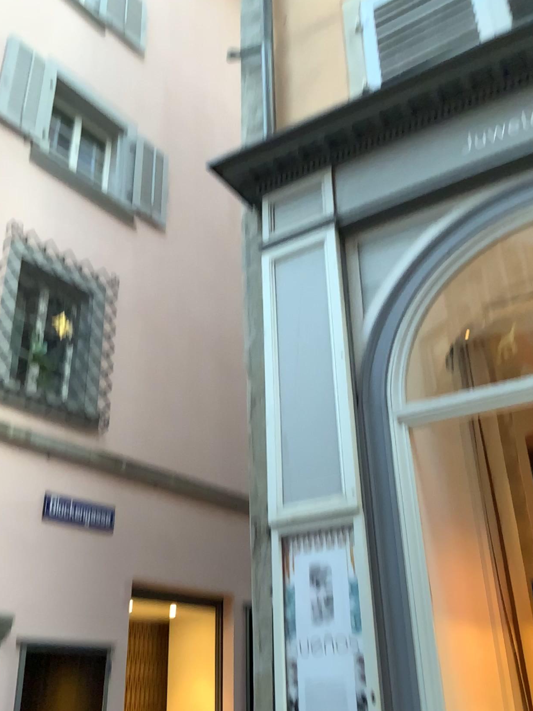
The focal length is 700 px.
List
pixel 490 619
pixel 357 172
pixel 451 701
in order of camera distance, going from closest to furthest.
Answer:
pixel 451 701
pixel 490 619
pixel 357 172

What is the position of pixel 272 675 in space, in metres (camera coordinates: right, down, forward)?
(0.03, 1.50, 3.25)

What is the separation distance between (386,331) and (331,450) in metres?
0.72

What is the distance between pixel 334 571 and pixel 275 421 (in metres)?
0.86

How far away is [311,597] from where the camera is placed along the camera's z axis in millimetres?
3311

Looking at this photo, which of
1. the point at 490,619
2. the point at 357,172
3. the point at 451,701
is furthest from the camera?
the point at 357,172

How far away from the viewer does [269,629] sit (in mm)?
3364

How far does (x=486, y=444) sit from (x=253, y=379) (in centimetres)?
144

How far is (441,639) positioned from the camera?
3.12 meters

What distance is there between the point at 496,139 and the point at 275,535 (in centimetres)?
239

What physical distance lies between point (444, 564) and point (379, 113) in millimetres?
2521

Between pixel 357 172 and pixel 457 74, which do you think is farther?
pixel 357 172

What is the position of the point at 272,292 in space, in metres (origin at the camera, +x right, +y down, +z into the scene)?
(0.04, -0.38, 4.14)

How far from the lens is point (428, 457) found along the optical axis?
3632 millimetres

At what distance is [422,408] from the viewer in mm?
3449

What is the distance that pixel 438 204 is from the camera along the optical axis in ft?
12.7

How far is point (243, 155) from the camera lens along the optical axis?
14.5 feet

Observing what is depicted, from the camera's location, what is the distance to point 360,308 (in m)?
3.83

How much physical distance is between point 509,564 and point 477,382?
114cm

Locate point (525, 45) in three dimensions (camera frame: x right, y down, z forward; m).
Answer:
(1.39, -1.66, 3.73)

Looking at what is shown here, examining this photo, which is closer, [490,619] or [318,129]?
[490,619]

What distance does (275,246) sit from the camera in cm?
428
